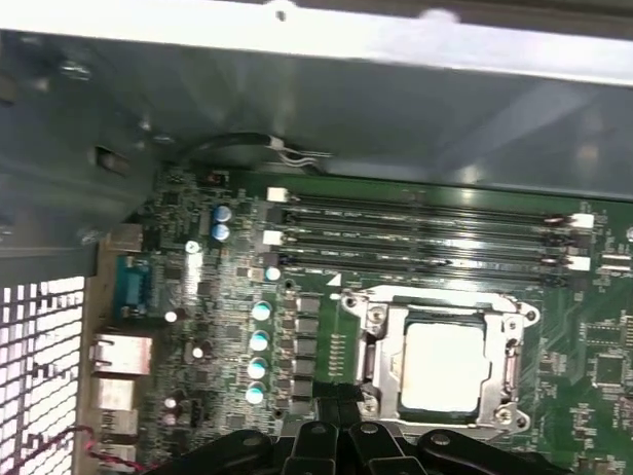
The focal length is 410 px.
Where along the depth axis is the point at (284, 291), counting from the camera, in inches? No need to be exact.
~8 inches
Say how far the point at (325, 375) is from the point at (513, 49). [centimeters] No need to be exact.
~18 centimeters
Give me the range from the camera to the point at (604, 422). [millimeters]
~215 millimeters
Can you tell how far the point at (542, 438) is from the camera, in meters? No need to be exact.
~0.21 meters
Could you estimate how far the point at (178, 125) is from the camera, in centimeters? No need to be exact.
~14 centimeters
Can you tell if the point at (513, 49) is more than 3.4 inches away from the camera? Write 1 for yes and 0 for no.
0
